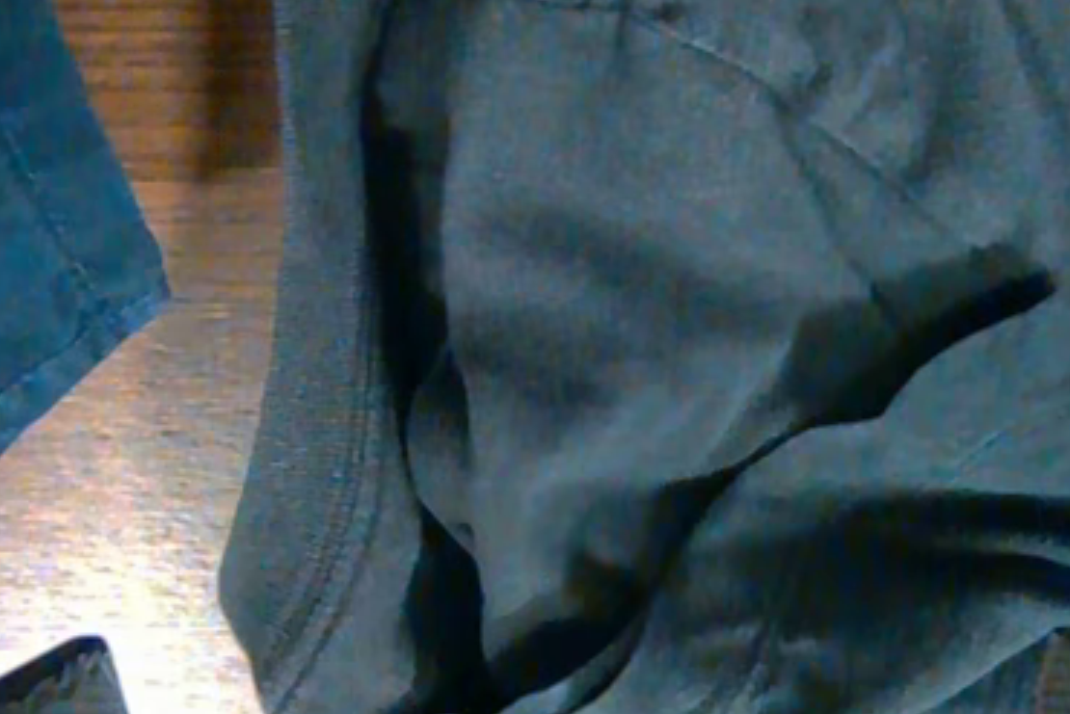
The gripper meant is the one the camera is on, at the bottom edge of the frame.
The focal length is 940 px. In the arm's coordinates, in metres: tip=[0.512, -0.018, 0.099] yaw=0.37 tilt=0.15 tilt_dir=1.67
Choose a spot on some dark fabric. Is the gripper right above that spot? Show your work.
Dark fabric: at (819, 377)
Where the gripper would land: (565, 424)
Gap right in the image ≈ 0.046 m
Gap up in the image ≈ 0.006 m
Image right, in the arm's axes = (cos(yaw), sin(yaw)) = (cos(0.37), sin(0.37)) = (0.932, 0.362)
Image up, in the arm's axes = (-sin(yaw), cos(yaw)) = (-0.362, 0.932)
Move = gap right × image right + gap up × image up = 0.046 × (0.932, 0.362) + 0.006 × (-0.362, 0.932) = (0.041, 0.022) m
New position = tip + move = (0.512, -0.018) + (0.041, 0.022) = (0.553, 0.004) m
Length of the move = √(0.041² + 0.022²) = 0.047 m
Lined up (within 0.02 m)? 0.047 ≥ 0.02, so no
